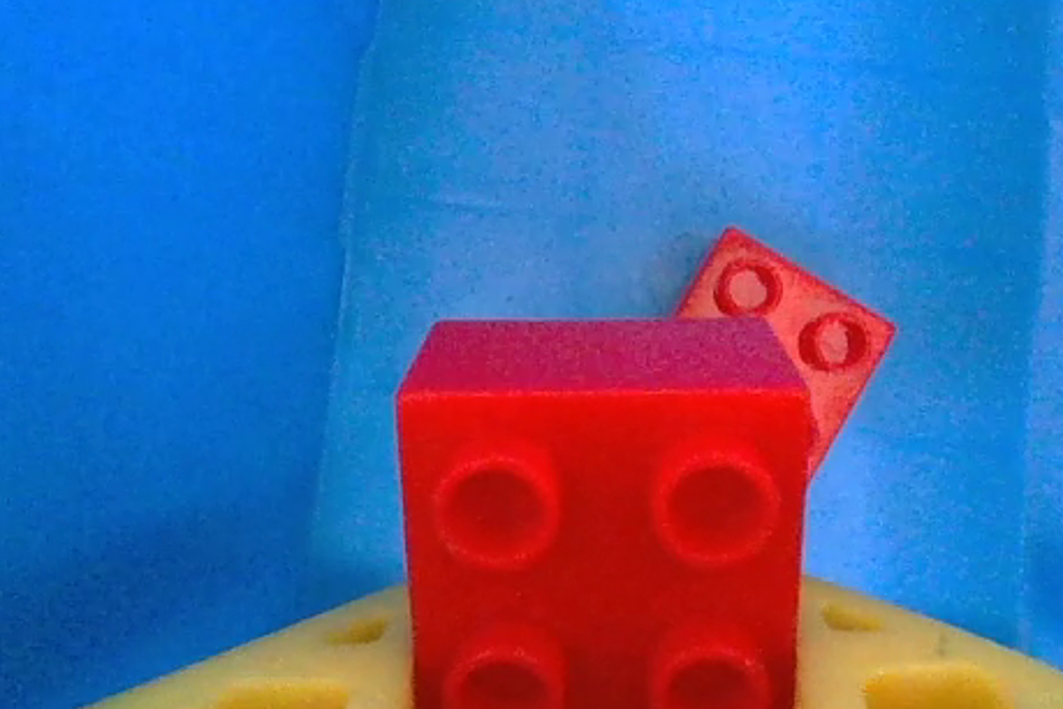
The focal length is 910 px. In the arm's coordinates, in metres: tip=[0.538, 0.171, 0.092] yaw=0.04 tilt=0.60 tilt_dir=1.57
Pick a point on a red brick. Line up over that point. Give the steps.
Red brick: pixel (610, 538)
Where the gripper would land: (601, 628)
Offset right in the picture ≈ 0.001 m
Offset up in the picture ≈ 0.013 m
Picture right, in the arm's axes = (cos(yaw), sin(yaw)) = (cos(0.04), sin(0.04)) = (0.999, 0.040)
Picture up, in the arm's axes = (-sin(yaw), cos(yaw)) = (-0.040, 0.999)
Move = offset right * picture right + offset up * picture up = 0.001 * (0.999, 0.040) + 0.013 * (-0.040, 0.999) = (0.000, 0.013) m
Target = tip + move = (0.538, 0.171) + (0.000, 0.013) = (0.538, 0.184) m
Distance to move = sqrt(0.000^2 + 0.013^2) = 0.013 m
Lined up to begin with (within 0.02 m)? 0.013 < 0.02, so yes
